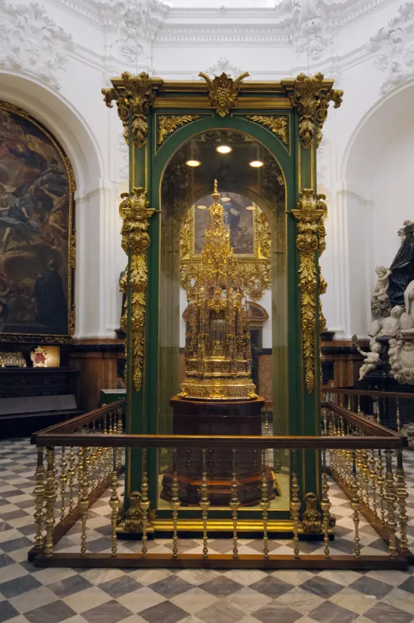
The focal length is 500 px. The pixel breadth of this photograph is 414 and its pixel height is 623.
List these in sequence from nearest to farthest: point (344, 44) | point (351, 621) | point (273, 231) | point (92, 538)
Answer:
point (351, 621), point (92, 538), point (273, 231), point (344, 44)

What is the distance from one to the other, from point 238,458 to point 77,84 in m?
9.32

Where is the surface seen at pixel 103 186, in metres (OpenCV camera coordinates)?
(-2.33, -2.83, 11.23)

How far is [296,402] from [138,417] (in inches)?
57.9

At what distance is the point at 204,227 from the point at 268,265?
3.74 feet

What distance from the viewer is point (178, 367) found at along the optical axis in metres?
5.65

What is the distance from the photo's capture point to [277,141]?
15.7 ft

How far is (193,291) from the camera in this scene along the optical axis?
5782 mm

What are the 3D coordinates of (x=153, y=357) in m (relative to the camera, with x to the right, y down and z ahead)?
(-0.50, 0.42, 4.66)

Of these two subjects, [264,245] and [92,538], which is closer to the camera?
[92,538]

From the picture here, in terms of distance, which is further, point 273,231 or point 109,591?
point 273,231

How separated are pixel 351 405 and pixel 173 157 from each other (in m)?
6.99

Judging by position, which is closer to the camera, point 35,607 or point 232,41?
point 35,607

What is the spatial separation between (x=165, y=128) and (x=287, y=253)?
1695 mm

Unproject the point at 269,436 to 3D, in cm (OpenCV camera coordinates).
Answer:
(50, 99, 394)

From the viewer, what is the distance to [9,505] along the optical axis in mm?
5569

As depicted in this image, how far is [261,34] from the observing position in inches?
468

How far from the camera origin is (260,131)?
15.8ft

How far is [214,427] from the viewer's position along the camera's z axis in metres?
5.02

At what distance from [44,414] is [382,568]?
296 inches

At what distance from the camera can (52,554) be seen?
159 inches

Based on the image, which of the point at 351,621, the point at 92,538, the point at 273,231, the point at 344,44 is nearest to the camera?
the point at 351,621

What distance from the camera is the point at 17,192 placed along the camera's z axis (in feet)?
34.9
